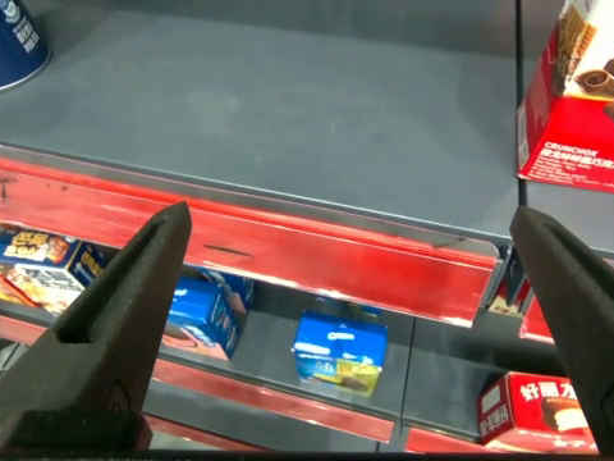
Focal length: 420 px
camera depth of the point at x=216, y=32	0.284 m
distance camera to the point at x=577, y=72	0.156 m
estimated depth of the point at x=482, y=209	0.197 m
lens-to-point at x=518, y=31 distance	0.268 m
the point at x=186, y=55 distance to camera	0.272 m
